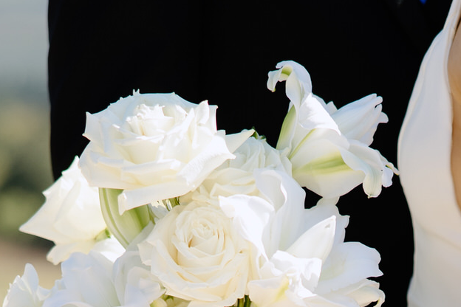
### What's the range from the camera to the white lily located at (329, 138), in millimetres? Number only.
966

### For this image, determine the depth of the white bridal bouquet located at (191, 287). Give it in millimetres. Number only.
910

